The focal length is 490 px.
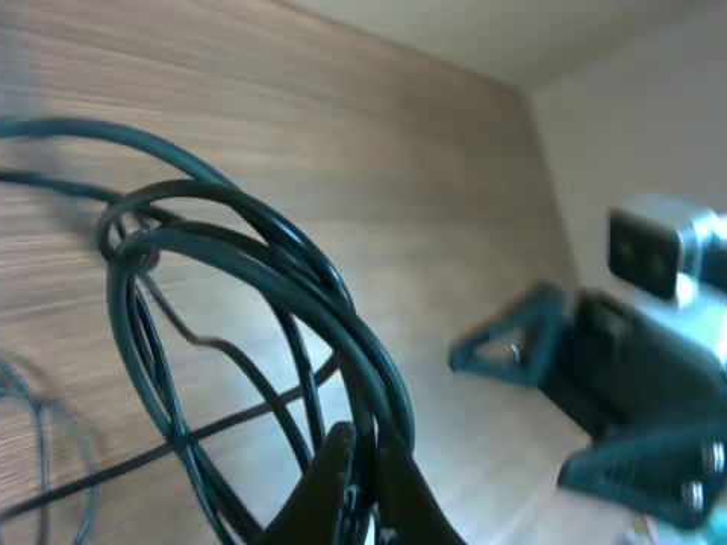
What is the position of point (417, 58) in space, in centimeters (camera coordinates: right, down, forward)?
(7.0, -28.0, 64.1)

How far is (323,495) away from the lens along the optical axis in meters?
0.07

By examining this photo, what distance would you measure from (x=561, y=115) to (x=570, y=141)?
4.9 cm

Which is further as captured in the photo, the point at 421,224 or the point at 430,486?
the point at 421,224

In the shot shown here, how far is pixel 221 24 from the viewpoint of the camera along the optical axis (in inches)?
16.89

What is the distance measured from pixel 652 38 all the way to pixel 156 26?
2.393ft

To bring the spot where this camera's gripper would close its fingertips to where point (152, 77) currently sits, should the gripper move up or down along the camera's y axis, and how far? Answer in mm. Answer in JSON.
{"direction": "up", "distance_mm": 181}

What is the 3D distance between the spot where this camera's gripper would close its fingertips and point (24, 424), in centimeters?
26.2

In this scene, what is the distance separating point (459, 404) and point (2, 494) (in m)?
0.41

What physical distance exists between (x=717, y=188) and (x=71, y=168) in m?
0.82

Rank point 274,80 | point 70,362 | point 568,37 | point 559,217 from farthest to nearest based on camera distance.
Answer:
point 559,217, point 568,37, point 274,80, point 70,362

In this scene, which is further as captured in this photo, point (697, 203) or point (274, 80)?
point (697, 203)

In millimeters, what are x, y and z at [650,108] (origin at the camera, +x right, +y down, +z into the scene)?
(452, -259, 764)

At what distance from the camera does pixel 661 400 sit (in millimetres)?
224

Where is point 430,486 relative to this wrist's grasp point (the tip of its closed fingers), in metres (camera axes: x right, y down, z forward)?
(0.067, 0.179, 0.390)

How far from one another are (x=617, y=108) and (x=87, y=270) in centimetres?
80.9

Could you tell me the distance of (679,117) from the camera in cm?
73.9

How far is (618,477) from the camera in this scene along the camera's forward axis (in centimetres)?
19.2

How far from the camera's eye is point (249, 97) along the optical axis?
43.2 centimetres

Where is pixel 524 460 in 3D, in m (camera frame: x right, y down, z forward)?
(0.203, 0.237, 0.613)

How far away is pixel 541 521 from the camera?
0.61m

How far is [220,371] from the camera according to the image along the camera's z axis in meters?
0.36

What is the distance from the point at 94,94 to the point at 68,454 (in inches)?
9.26

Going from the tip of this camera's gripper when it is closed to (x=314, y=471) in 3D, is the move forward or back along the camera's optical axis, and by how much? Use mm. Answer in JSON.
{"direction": "back", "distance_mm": 23}

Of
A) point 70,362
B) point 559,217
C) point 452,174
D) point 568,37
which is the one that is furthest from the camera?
point 559,217

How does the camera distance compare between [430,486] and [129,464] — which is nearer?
[129,464]

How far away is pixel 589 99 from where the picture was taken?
82.1 centimetres
